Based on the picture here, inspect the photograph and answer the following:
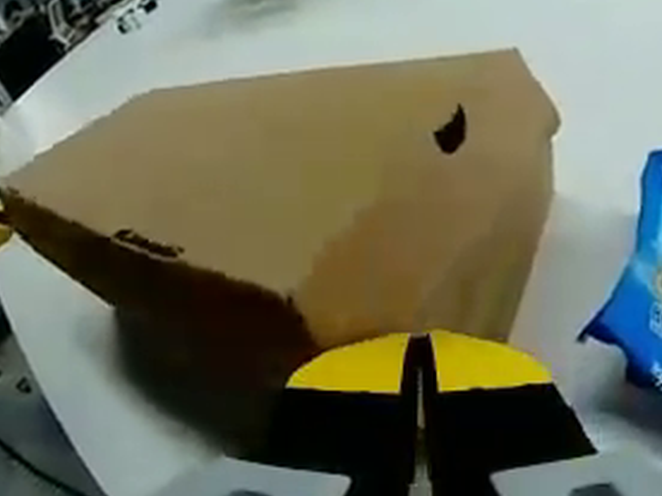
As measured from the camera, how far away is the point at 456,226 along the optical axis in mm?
148

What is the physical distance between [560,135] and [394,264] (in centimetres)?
19.6

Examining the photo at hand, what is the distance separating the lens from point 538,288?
22.3 cm

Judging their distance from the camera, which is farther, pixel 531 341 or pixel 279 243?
pixel 531 341

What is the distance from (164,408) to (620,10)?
1.403ft

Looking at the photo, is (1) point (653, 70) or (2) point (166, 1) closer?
(1) point (653, 70)

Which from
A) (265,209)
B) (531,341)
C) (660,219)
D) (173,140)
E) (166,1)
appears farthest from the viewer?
(166,1)

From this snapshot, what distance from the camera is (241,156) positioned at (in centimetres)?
18.1

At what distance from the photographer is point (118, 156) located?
244 mm

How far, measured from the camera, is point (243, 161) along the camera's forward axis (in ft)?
0.575

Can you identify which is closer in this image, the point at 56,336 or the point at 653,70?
the point at 653,70

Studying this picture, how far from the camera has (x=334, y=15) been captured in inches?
21.84

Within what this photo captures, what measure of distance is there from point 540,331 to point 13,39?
3017 mm

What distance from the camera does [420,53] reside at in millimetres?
408

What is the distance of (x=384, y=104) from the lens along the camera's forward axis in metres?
0.174

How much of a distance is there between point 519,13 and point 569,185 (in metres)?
0.215

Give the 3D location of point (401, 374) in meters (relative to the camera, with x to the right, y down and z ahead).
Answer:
(0.013, 0.025, 0.095)

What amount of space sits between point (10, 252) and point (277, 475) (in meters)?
0.642

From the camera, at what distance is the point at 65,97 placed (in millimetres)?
1001

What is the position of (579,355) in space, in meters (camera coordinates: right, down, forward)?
(0.100, 0.051, 0.193)

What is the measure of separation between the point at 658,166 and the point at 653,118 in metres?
0.086

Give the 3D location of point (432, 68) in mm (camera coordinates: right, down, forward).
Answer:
(41, -72, 192)

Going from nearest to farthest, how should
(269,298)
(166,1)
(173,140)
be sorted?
(269,298)
(173,140)
(166,1)
